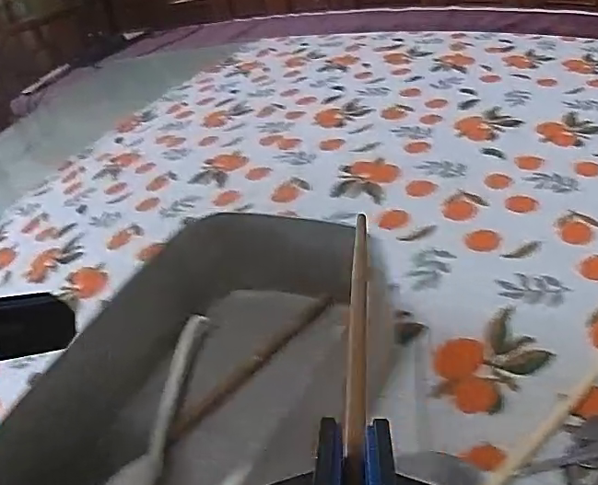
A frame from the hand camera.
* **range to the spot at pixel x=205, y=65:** 801 millimeters.
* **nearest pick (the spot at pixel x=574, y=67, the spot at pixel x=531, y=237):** The spot at pixel x=531, y=237.
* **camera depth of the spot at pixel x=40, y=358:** 333 millimeters.
